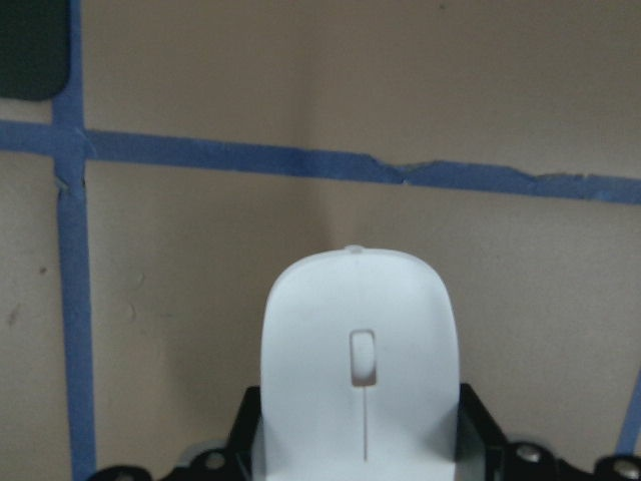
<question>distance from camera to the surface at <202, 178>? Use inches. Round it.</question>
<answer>Close to 6 in.</answer>
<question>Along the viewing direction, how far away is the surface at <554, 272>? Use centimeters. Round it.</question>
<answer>It's about 19 cm away.</answer>
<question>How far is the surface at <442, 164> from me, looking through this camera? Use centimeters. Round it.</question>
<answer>It's about 17 cm away.</answer>
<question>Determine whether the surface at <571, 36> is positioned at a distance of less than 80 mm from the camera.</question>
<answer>No</answer>
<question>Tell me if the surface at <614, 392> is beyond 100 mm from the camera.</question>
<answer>Yes</answer>
